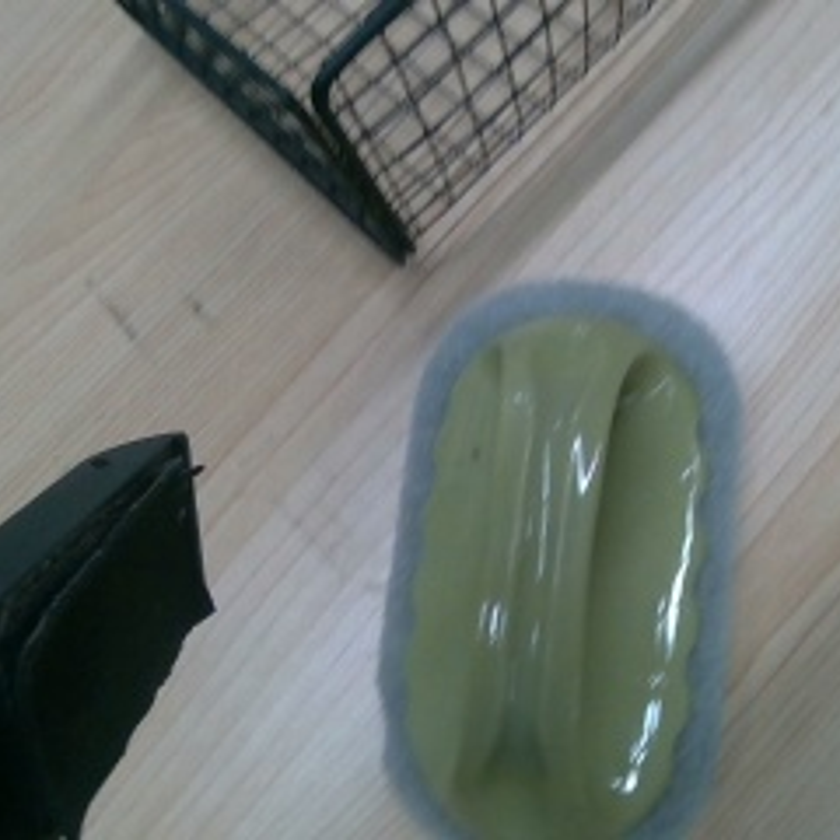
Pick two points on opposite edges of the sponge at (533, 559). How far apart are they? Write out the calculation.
Physical size ~ 8.5 cm
Edge pixels: (397, 551), (729, 572)
Size in pixels = sqrt((729 - 397)**2 + (572 - 551)**2) = 333 px
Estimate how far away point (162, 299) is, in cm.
24.0
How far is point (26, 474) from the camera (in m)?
0.237
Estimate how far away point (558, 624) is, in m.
0.150
